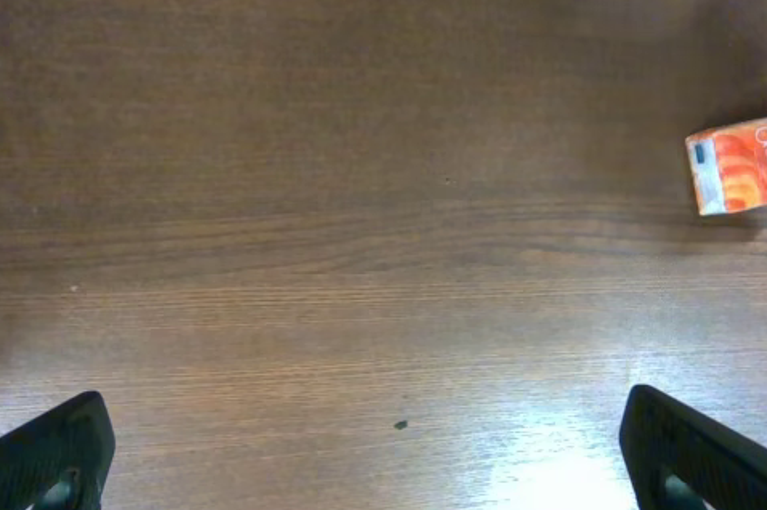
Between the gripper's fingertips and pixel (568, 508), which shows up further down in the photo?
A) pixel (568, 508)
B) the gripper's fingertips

A

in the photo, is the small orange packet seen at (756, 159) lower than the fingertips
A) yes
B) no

B

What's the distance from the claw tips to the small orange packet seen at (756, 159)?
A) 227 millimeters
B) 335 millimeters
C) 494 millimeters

B

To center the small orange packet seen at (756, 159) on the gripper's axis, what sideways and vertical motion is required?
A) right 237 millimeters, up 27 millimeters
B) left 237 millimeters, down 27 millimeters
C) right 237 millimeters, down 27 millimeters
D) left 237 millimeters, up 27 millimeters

C

